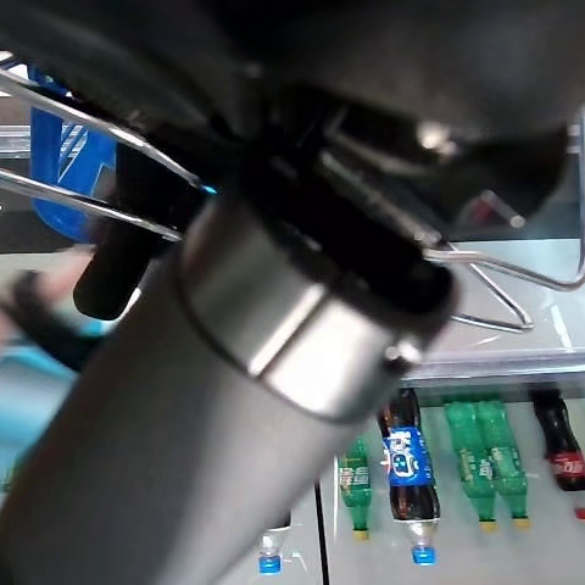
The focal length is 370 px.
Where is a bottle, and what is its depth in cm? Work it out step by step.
Pixel: (412, 490)
Edge pixels: (390, 482), (432, 474)
Size in pixels = √((432 - 390)² + (482 - 474)²) = 43 px
True size ≈ 5.7 cm
Depth = focal length · true size / size in pixels = 370 · 5.7 / 43 = 49.0 cm
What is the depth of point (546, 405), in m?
0.724
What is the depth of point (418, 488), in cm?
48.0
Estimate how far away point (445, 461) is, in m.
0.707
